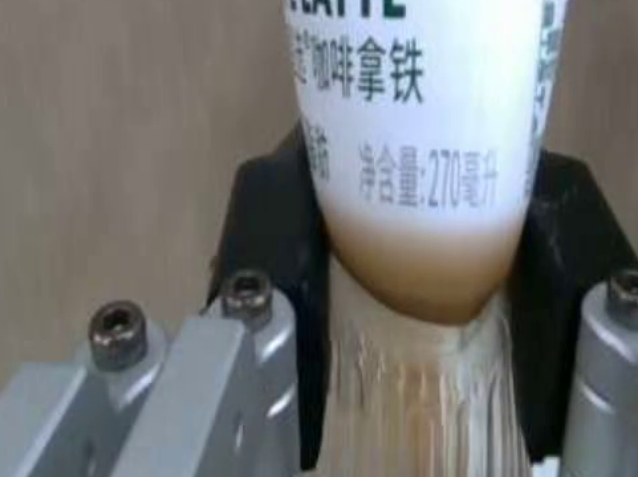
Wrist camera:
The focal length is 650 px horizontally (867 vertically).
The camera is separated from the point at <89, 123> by 0.398 meters.
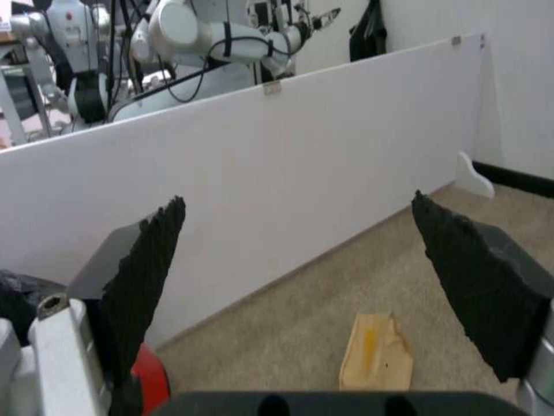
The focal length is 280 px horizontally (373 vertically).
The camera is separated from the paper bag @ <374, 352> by 0.501 meters.
